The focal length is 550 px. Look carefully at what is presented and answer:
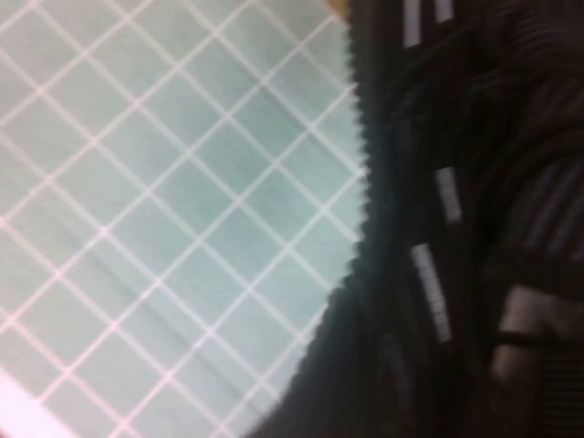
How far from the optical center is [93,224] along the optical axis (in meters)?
0.380

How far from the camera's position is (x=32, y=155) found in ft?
1.242

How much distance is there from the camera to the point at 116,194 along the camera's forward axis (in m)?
0.385

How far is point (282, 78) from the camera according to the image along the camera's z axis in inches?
16.47

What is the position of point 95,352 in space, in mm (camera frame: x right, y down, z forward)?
(-129, 81, 369)

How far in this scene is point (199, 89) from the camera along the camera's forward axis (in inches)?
15.97

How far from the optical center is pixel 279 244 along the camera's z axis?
40.1 cm

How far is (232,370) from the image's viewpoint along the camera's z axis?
0.385 meters

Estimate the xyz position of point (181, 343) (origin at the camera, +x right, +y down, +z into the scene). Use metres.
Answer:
(-0.075, 0.077, 0.381)

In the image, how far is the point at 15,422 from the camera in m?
0.354

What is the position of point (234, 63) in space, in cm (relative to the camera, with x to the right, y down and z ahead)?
(-4.1, -12.5, 41.3)

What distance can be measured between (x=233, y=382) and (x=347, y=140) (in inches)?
7.74

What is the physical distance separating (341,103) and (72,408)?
11.25 inches

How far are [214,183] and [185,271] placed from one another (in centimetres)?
6.6

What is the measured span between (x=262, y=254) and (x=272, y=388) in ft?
0.310

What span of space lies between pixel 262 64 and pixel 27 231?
0.668 ft

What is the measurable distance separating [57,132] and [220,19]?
0.144 m

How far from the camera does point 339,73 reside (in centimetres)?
42.7
